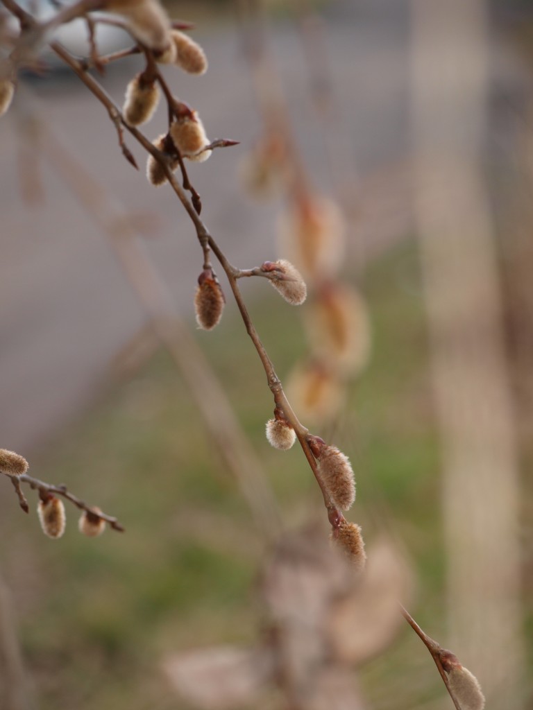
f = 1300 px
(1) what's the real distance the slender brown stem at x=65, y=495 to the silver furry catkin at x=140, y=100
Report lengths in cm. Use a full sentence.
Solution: The 3D distance between the slender brown stem at x=65, y=495 and the silver furry catkin at x=140, y=100 comes to 12cm.
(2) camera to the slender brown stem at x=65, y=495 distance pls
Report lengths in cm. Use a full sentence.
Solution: The distance between the lens and the slender brown stem at x=65, y=495 is 39cm.
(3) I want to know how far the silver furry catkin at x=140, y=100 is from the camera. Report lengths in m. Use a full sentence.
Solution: Along the camera's viewing axis, the silver furry catkin at x=140, y=100 is 0.35m out.
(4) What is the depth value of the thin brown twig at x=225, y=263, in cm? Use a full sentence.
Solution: The thin brown twig at x=225, y=263 appears at a camera distance of 34cm.
